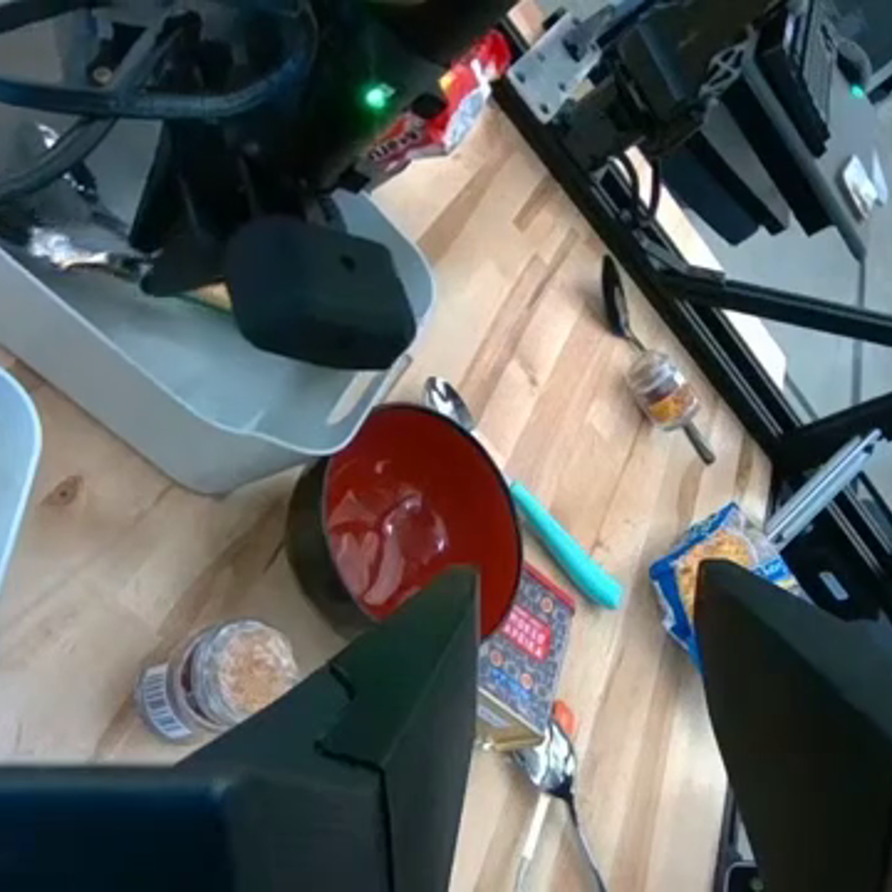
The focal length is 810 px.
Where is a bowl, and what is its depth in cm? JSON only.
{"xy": [402, 509], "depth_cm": 38.6}
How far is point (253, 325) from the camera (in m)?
0.246
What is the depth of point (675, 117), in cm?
59.8
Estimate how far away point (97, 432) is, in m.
0.326
